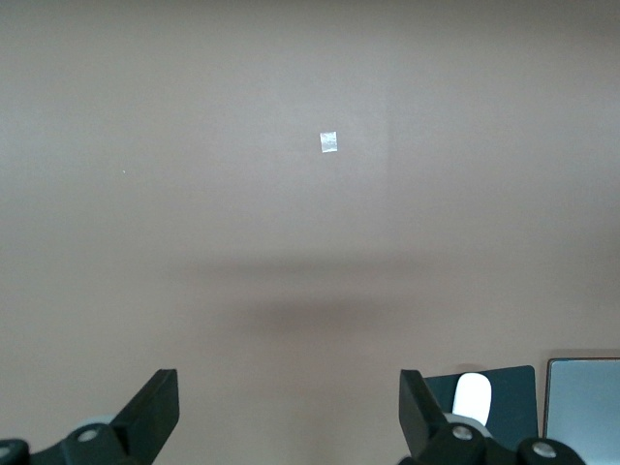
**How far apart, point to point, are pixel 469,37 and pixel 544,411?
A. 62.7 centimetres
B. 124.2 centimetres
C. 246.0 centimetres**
A

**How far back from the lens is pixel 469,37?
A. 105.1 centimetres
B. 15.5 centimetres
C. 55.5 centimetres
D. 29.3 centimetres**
C

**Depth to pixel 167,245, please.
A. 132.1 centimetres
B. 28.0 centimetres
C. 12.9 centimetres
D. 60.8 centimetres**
D

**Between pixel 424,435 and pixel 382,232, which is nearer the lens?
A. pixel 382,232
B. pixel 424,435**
B

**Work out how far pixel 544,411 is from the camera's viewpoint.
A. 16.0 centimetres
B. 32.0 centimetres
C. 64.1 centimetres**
C

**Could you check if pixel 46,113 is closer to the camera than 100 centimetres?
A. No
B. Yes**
B

